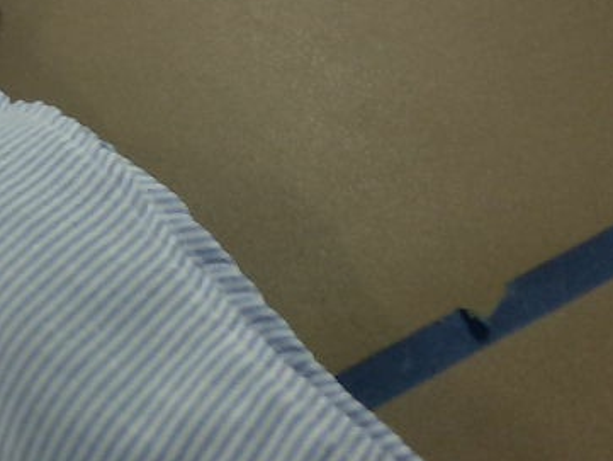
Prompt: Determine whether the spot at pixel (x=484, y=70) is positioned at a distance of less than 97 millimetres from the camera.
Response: No.

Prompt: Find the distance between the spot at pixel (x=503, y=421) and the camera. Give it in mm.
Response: 167 millimetres.

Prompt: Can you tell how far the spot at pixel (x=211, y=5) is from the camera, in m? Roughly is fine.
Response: 0.22 metres.

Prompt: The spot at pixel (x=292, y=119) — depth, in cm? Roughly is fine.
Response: 20 centimetres.

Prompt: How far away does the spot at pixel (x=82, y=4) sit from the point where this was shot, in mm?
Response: 218 millimetres.

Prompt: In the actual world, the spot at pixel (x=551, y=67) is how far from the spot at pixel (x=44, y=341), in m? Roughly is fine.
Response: 0.14 metres.

